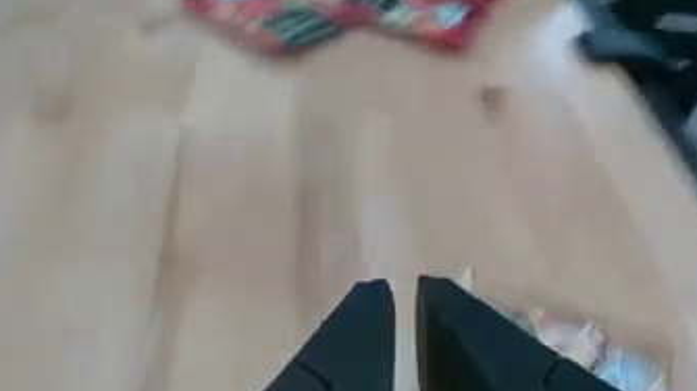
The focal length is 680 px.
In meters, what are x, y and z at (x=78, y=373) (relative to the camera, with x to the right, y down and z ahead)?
(-0.078, 0.051, 0.193)

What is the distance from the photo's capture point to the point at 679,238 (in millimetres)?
280

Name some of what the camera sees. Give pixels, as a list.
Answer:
- pale sachets (579,348)

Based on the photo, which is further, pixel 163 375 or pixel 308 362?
pixel 163 375

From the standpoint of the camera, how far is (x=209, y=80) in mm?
309

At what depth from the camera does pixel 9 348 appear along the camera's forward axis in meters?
0.196

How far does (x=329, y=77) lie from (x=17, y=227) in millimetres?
159

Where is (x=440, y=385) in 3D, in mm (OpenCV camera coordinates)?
(12, 25, 88)

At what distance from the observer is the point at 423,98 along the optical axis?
32.6cm

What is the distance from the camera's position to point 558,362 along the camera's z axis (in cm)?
7.5

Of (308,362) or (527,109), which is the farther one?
(527,109)

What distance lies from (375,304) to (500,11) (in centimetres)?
35.3

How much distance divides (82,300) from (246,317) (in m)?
0.052

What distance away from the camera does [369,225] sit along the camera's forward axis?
25.7cm

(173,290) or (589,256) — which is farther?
(589,256)

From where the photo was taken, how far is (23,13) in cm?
32.6

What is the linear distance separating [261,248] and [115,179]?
6.4cm

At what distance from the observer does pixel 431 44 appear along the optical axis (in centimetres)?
36.8
